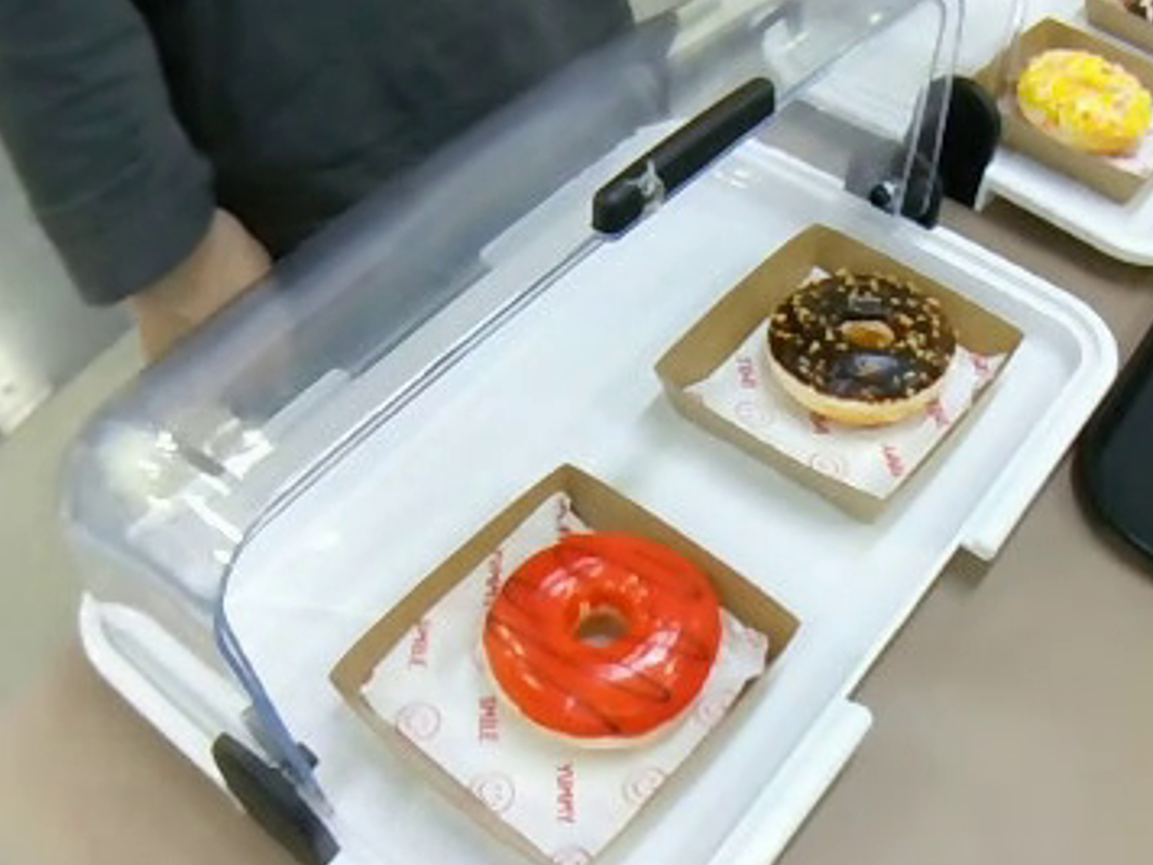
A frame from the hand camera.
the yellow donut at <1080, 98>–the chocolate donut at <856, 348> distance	295 millimetres
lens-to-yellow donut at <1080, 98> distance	695 millimetres
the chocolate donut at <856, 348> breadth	93 millimetres
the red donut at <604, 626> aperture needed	90 millimetres
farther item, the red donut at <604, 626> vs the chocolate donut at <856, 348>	the chocolate donut
